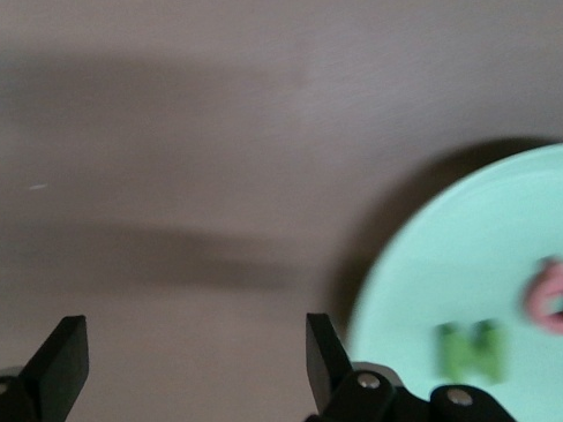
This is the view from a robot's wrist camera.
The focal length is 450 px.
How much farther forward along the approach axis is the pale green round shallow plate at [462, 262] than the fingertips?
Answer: That'd be 2.2 inches.
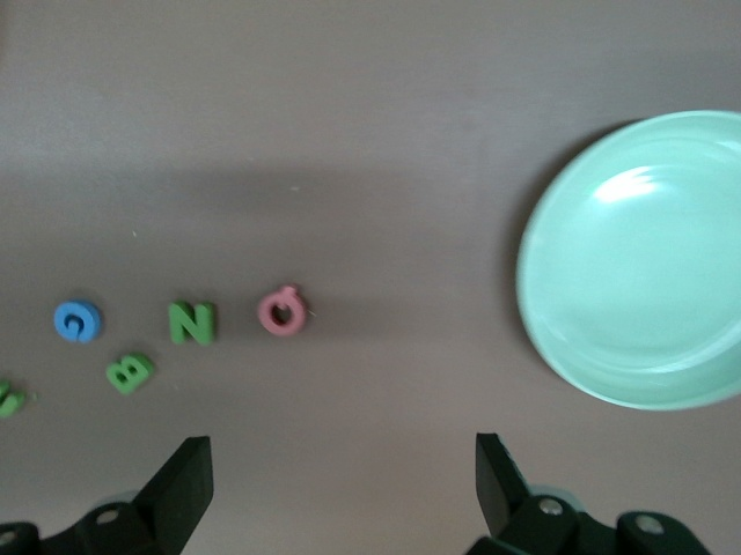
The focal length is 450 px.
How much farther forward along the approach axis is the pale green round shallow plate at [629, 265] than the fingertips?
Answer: That'd be 5.9 inches.
